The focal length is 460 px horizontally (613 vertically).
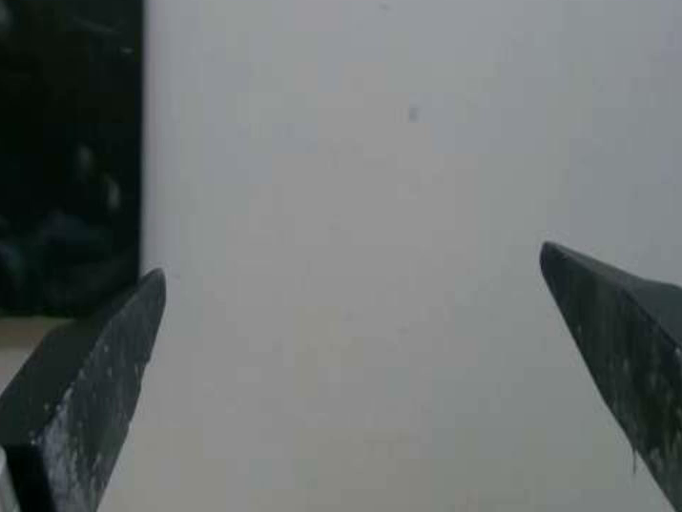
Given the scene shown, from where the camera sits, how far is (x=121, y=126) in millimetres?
433

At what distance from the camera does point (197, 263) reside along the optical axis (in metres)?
0.490

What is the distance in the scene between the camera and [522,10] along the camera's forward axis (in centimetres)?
51.4

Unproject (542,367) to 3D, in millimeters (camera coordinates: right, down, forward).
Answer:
(241, 100, 571)

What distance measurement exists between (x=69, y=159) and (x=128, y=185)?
5.6 centimetres

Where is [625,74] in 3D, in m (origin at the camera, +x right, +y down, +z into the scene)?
(0.330, -0.159, 0.543)

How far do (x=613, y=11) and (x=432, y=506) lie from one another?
0.482 metres

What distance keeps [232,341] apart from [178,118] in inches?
7.40

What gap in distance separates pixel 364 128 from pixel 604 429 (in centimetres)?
41.1

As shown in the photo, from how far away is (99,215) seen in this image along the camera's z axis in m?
0.438

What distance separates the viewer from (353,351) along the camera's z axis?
0.530 m

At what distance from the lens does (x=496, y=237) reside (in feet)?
1.777

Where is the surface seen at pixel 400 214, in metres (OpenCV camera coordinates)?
(0.065, -0.036, 0.520)

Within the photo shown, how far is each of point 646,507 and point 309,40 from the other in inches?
23.89

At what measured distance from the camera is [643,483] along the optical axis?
0.611m

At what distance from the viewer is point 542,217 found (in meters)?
0.548

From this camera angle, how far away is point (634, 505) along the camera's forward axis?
2.020 feet

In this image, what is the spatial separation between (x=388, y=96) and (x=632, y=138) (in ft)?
0.980
